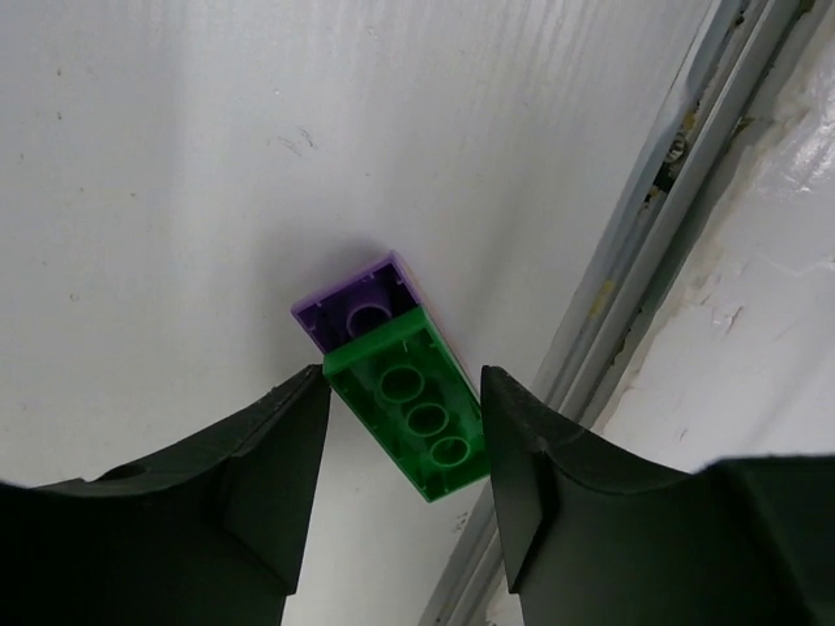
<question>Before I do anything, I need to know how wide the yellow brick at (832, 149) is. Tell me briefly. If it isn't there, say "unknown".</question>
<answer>unknown</answer>
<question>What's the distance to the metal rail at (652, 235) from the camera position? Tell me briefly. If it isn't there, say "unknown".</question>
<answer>17.5 cm, roughly.</answer>
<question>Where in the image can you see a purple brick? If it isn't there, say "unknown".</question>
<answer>(355, 307)</answer>
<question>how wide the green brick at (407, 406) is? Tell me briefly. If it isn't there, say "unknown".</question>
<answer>It measures about 3.1 cm.</answer>
